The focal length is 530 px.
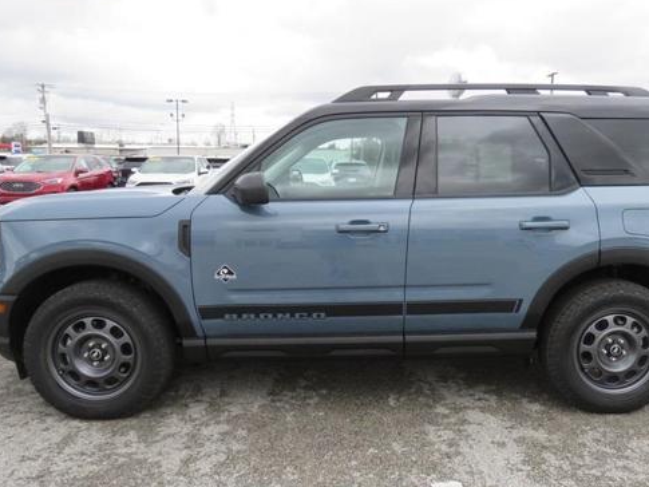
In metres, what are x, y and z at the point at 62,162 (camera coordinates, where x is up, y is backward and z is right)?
(2.20, -14.81, -7.08)

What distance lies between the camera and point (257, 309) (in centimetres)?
299

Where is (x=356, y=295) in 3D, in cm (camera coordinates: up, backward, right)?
(-29, -297, 18)

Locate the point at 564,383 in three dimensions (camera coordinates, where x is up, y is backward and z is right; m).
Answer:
(-0.82, -3.03, 1.40)

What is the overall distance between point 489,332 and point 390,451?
0.88 meters

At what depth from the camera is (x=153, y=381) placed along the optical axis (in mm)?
3094

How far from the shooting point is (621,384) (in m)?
3.06

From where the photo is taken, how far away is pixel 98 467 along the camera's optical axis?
2691 mm

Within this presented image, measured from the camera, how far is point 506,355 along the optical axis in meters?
3.10

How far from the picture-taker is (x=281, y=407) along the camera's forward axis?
10.6 feet

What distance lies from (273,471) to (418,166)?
1.79 metres

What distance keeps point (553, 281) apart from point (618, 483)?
105 cm

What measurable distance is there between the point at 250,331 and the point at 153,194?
1.03 metres

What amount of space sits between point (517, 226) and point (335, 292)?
1.08m

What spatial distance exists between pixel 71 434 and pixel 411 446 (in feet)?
6.11

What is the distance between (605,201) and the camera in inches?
116

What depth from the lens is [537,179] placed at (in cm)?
301

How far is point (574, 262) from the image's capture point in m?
2.92
